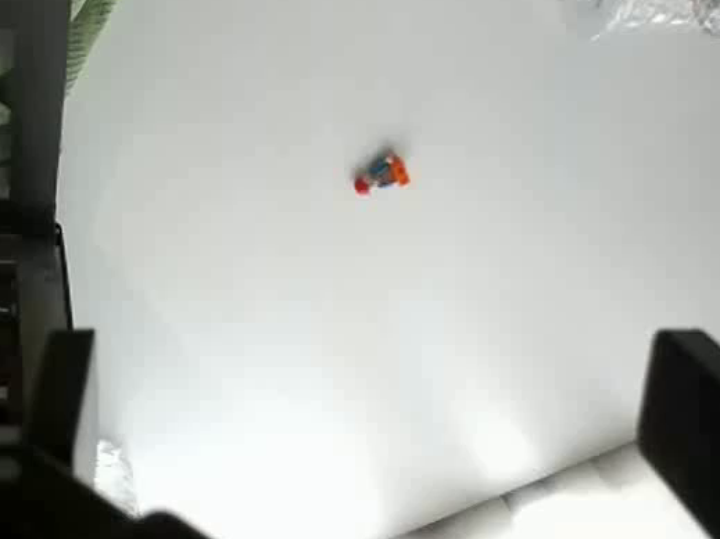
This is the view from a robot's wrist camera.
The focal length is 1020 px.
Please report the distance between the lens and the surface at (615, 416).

925 mm or so.

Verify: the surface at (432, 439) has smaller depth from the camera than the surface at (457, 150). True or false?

False

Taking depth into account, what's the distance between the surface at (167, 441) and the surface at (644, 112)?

Around 422 mm.

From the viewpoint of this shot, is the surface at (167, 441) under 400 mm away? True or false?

False

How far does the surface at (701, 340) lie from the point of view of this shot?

160 mm.

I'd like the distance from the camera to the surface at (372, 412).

It's roughly 832 mm from the lens.

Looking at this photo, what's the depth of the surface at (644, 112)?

Somewhere near 745 mm.

